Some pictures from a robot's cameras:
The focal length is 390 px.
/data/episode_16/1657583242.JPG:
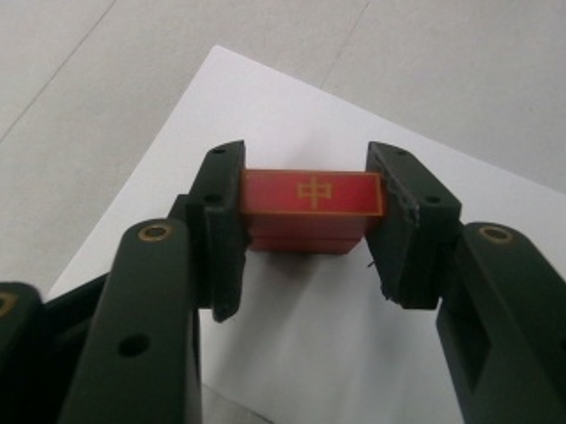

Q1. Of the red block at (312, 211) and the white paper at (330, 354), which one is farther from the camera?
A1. white paper

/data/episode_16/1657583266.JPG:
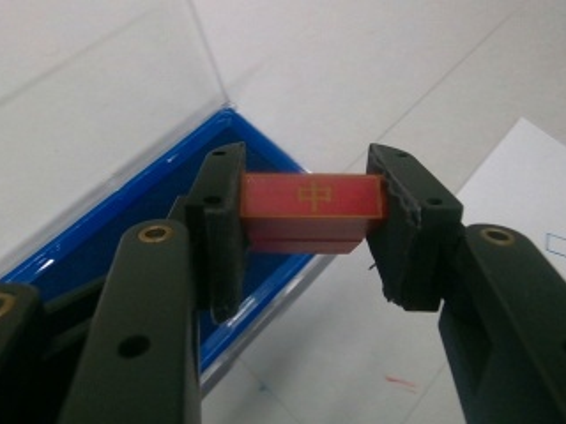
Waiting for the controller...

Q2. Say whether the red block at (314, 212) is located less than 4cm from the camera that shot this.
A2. Nope.

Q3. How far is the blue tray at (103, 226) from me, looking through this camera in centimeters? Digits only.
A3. 16.4

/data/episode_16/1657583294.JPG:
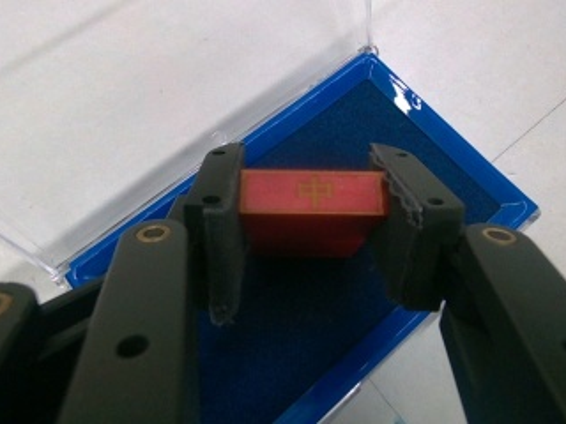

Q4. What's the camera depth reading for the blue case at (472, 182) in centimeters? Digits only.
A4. 13.2

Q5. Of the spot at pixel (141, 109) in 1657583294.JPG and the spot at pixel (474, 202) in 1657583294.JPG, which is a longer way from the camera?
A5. spot at pixel (141, 109) in 1657583294.JPG

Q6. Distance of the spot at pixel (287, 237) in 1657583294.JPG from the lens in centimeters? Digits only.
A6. 10.3

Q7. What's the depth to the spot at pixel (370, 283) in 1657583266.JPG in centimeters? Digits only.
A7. 17.6

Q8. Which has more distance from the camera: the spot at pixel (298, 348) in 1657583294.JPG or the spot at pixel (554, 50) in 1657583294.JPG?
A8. spot at pixel (554, 50) in 1657583294.JPG

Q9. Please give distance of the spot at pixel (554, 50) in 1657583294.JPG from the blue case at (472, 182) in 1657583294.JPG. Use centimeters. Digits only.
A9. 9.0

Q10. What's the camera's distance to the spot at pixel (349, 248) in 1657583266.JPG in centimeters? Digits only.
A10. 11.9

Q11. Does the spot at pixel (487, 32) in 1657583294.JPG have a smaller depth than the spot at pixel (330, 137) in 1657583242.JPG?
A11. Nope.

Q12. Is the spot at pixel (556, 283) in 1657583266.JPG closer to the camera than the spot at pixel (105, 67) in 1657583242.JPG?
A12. Yep.

